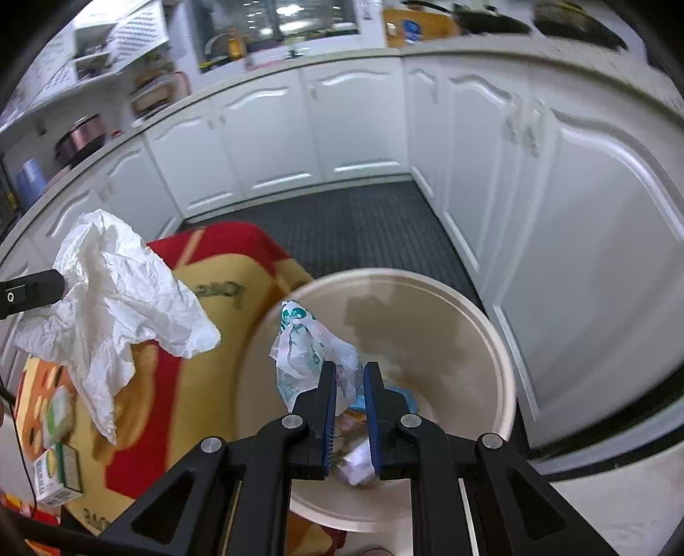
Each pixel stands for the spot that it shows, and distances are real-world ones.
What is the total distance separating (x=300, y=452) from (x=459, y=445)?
47mm

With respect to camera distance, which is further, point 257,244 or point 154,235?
point 154,235

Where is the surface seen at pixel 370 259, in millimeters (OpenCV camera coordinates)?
(96, -162, 965)

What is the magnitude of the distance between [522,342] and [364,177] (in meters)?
1.14

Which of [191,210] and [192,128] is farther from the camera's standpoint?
[191,210]

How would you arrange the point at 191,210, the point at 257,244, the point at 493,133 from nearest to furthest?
the point at 257,244
the point at 493,133
the point at 191,210

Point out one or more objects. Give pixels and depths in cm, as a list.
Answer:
- bin [483,325]: 23.6 cm
- printed wrapper [308,347]: 12.9 cm

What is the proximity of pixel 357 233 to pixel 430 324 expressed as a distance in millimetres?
835

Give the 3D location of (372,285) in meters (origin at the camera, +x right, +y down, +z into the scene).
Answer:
(0.032, -0.021, 0.303)

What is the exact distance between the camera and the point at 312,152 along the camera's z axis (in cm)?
116.6

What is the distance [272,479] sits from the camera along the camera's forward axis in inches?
2.02

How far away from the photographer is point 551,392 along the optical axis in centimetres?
38.1

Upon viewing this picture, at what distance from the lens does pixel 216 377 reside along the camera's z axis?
0.595 ft

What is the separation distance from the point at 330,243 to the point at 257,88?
0.84 m

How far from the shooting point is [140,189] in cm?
95.8

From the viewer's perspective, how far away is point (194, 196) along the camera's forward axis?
4.190 feet

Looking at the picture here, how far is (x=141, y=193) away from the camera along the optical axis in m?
0.97

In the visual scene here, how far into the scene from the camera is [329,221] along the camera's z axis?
3.808ft
